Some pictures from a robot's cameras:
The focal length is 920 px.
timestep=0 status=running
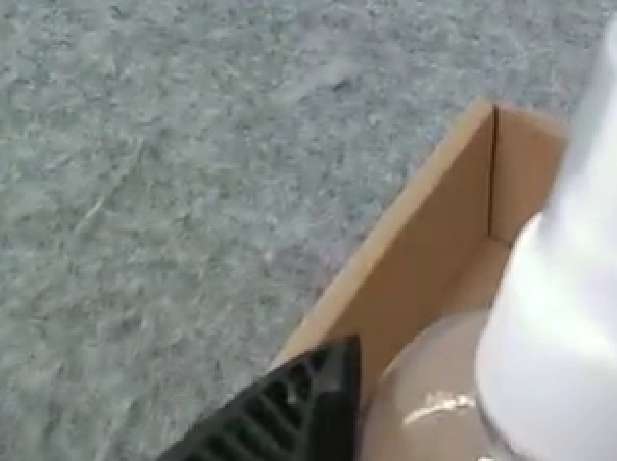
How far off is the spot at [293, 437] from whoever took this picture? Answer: 10.8 cm
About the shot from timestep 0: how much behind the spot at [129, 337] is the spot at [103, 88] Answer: 4.0 cm
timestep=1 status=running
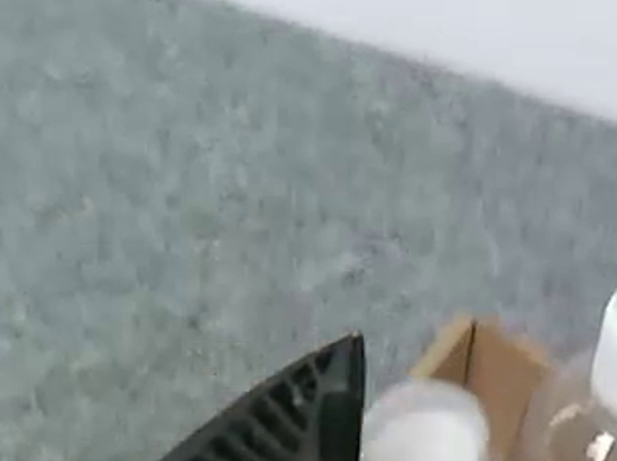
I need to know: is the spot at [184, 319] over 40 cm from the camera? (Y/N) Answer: N
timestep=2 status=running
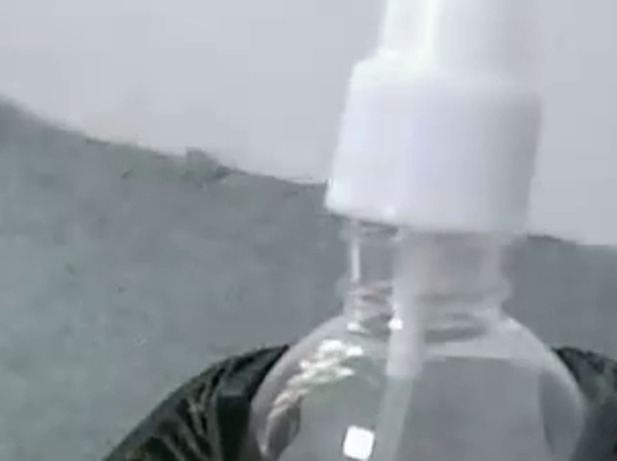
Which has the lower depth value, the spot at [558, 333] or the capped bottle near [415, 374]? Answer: the capped bottle near [415, 374]
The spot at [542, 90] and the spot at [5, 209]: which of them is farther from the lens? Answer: the spot at [5, 209]
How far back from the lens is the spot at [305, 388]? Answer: 10.9 cm
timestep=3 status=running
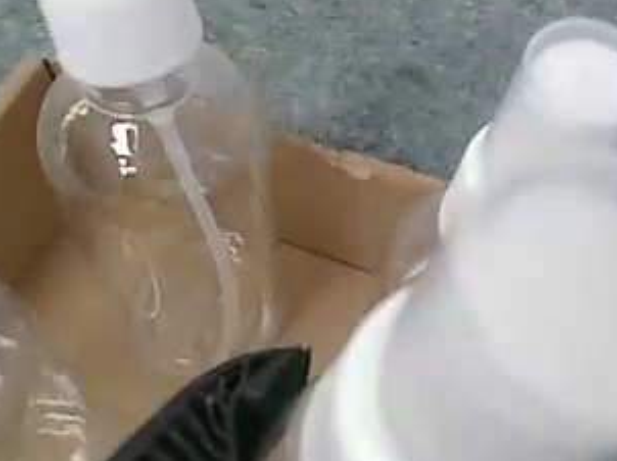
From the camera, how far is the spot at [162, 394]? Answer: 25.4 cm
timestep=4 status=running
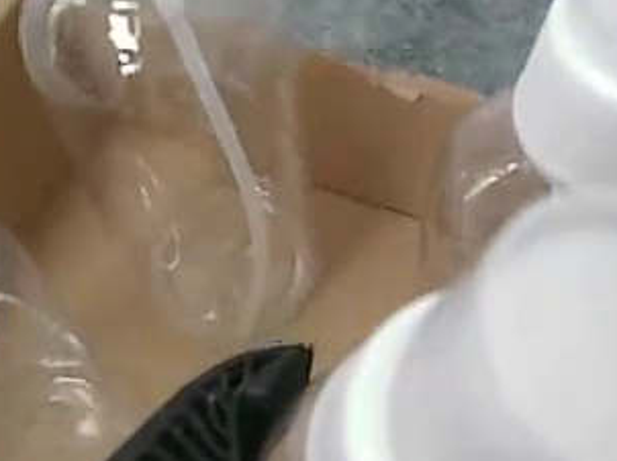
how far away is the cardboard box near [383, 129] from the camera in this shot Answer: 20.4 cm
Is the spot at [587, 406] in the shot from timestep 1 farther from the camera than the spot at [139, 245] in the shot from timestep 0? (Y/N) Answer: N
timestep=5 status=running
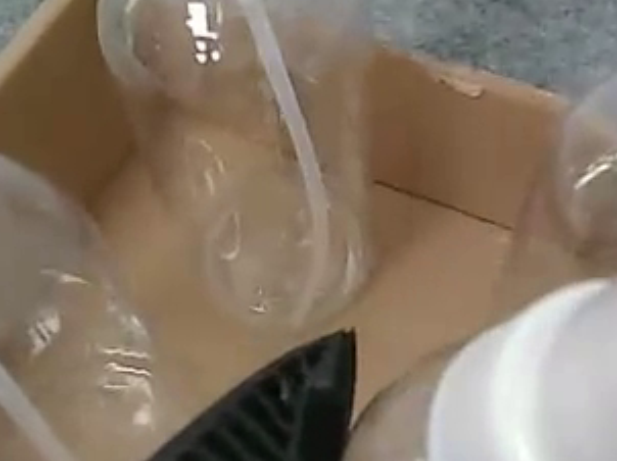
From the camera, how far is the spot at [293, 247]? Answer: 19.0 cm
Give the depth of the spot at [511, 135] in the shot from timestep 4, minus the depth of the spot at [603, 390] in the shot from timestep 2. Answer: 2.4 cm
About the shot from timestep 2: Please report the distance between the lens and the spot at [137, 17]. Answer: 61.2 cm
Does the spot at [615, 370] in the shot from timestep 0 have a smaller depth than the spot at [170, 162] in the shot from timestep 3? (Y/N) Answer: Y
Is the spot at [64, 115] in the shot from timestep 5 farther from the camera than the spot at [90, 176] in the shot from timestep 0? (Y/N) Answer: N
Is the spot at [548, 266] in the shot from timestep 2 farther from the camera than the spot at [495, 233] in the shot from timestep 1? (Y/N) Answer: Y
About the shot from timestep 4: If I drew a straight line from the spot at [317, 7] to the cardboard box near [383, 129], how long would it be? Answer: 8.4 cm
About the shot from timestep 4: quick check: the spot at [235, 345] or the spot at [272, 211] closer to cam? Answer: the spot at [272, 211]
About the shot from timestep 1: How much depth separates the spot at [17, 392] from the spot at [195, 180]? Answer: 5.2 cm
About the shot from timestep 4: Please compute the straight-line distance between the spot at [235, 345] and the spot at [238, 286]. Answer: 2.2 cm
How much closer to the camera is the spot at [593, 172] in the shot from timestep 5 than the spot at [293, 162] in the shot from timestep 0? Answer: 12.1 cm
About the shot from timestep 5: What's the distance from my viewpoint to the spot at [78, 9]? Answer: 20.5 cm
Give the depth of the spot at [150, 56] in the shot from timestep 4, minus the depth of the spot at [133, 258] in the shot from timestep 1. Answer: -18.7 cm
